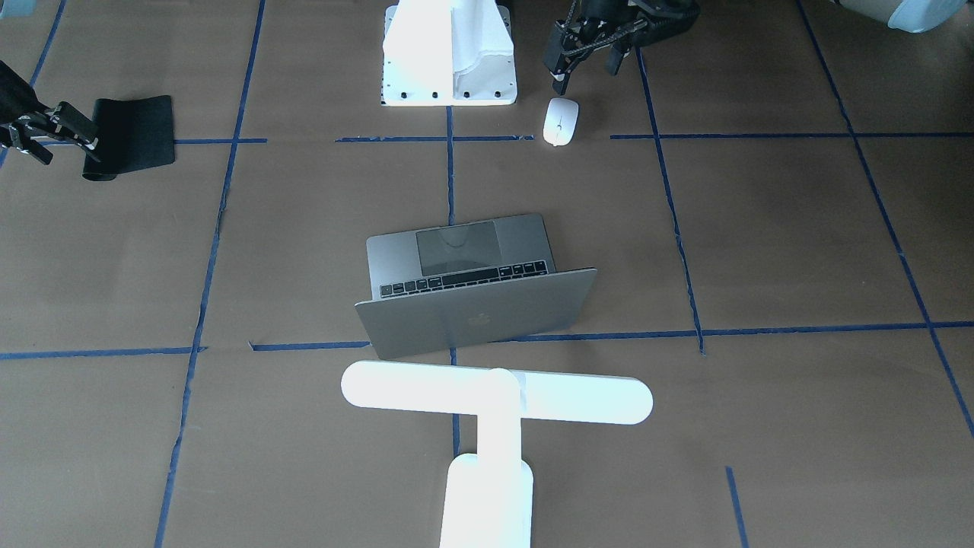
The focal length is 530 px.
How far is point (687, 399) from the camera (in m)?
0.815
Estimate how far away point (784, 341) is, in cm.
85.5
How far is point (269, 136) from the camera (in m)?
0.979
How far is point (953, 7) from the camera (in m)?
0.702
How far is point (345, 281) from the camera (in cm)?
87.3
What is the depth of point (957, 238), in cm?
96.3
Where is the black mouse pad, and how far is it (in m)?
(132, 134), 0.968 m
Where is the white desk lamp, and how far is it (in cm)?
(488, 492), 42.3 cm
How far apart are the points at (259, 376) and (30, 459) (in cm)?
31.9
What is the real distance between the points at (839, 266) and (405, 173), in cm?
78.9
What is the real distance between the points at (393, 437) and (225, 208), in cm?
50.1
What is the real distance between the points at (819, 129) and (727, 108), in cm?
18.7
